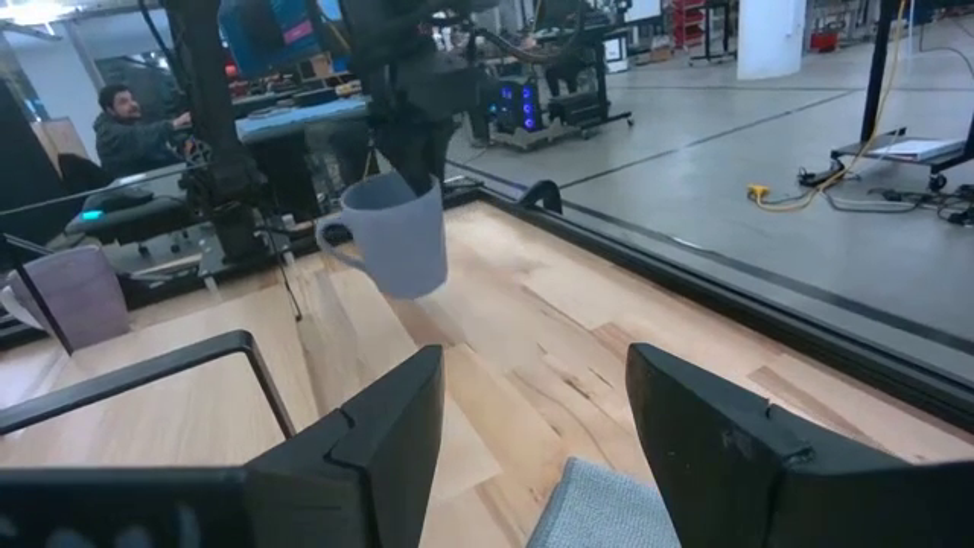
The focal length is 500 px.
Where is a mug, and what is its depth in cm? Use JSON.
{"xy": [399, 230], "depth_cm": 42.8}
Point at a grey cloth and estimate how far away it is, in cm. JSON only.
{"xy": [600, 510], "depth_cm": 24.9}
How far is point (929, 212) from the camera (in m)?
2.489
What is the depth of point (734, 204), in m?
2.995
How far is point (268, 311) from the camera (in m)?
0.575
